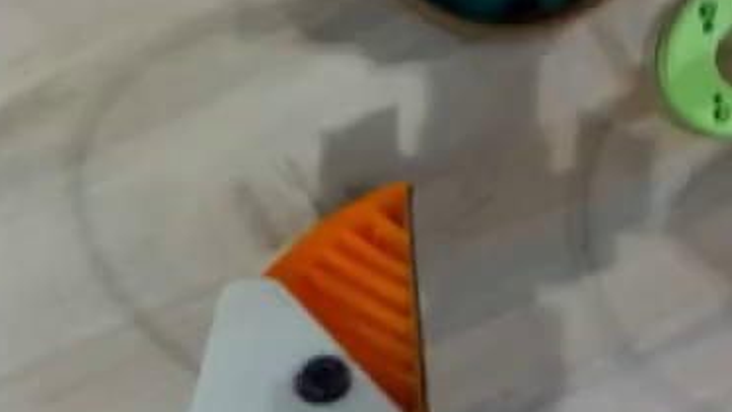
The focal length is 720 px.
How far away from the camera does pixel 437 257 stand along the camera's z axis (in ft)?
1.354

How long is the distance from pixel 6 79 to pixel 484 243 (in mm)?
283

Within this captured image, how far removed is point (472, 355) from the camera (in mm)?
412

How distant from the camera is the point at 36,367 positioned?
1.359 ft

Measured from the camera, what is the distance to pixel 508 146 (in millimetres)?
412

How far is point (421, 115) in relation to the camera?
16.25 inches

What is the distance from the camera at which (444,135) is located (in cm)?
41.3

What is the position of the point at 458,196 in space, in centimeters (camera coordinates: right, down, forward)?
(5.4, -0.6, 41.2)

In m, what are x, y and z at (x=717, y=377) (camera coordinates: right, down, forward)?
(0.208, 0.102, 0.410)

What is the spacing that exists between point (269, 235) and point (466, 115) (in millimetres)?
132

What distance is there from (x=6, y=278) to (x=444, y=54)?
27.7 cm

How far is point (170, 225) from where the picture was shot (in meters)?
0.415

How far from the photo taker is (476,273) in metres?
0.412

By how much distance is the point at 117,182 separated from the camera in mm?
415

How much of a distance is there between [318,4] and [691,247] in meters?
0.258

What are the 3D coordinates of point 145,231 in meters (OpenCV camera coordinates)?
(-0.124, 0.015, 0.415)

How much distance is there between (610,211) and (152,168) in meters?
0.264

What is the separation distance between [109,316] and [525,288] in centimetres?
23.8
